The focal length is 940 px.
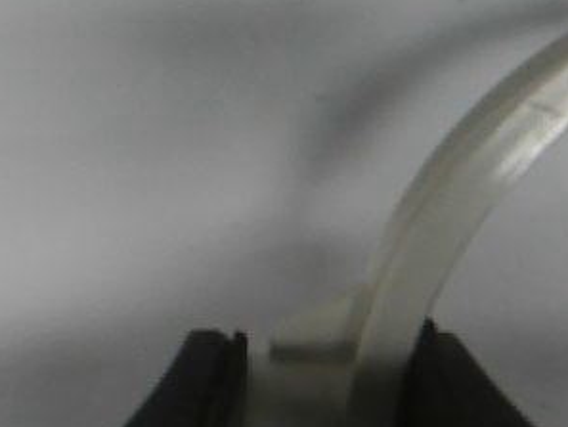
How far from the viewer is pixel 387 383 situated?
11.4cm

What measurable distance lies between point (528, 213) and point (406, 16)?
0.159ft

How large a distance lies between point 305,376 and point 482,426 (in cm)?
3.2

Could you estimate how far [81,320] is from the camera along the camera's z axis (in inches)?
7.37

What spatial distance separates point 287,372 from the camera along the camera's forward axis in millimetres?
120

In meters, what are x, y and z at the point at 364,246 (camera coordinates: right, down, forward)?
(0.016, 0.007, 0.192)

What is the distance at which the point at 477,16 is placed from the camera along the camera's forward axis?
190 mm

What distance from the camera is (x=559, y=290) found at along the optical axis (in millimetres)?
197

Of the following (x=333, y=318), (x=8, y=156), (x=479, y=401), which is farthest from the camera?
(x=8, y=156)

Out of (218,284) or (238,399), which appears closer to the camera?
(238,399)

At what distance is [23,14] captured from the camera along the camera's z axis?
181mm

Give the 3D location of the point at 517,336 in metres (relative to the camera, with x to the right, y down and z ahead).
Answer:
(0.049, 0.026, 0.196)

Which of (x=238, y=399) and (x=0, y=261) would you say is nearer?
(x=238, y=399)

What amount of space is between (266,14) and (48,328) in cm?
7.5

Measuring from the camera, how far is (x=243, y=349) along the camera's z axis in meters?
0.121

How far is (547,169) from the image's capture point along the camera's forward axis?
0.194m

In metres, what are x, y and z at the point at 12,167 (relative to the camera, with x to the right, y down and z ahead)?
(-0.052, -0.009, 0.183)

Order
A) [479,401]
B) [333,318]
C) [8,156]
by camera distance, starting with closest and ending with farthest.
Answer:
1. [479,401]
2. [333,318]
3. [8,156]

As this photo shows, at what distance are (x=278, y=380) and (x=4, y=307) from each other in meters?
0.084

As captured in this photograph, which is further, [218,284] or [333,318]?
[218,284]

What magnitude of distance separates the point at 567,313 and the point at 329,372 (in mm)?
94

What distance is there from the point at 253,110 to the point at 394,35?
0.033 metres

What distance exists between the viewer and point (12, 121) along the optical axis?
0.182m
